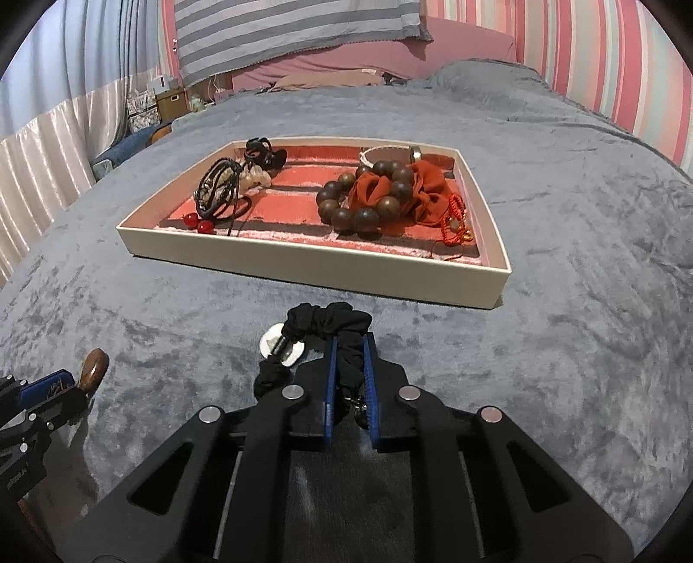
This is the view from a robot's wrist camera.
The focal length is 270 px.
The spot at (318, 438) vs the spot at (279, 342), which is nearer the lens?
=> Should be the spot at (318, 438).
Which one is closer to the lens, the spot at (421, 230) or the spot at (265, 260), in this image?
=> Looks like the spot at (265, 260).
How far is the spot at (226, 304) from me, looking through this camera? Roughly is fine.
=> It's about 17 centimeters away.
